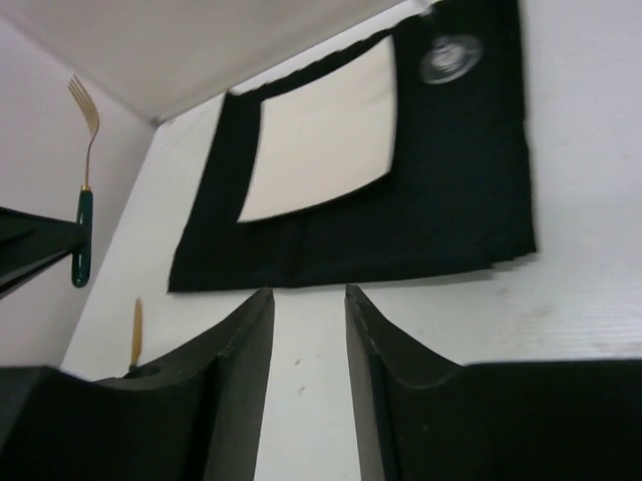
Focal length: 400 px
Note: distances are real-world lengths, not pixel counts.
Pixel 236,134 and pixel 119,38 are 33 cm apart.
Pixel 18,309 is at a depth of 71 cm.
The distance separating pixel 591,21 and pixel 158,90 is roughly 77 cm.
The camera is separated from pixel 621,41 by 33 cm.
